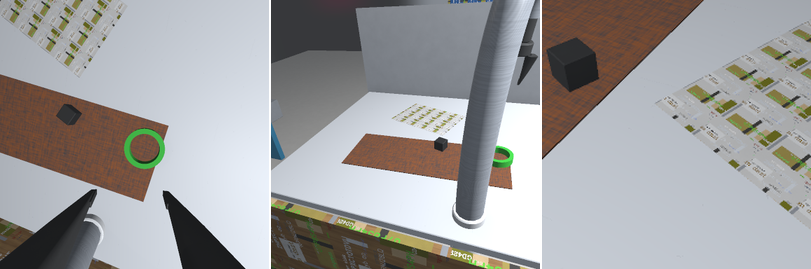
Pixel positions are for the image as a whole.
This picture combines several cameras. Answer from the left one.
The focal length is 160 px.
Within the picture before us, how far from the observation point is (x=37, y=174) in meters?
0.47

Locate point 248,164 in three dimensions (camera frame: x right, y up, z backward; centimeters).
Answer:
(28.2, -7.5, -40.4)

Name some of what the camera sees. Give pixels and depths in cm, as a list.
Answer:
- cube (69, 114): 39.3 cm

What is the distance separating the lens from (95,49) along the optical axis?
40.9 centimetres

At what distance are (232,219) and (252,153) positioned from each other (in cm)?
18.2

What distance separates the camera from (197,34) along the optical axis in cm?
38.2

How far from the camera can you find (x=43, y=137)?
447mm

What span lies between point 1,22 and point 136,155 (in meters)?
0.51

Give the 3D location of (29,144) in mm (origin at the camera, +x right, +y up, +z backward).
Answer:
(-300, -28, -454)

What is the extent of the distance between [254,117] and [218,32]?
8.67 inches

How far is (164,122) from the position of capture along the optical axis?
16.25 inches

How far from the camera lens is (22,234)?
602 millimetres

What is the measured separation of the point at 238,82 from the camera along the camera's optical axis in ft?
1.26

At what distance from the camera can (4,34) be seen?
1.404 ft
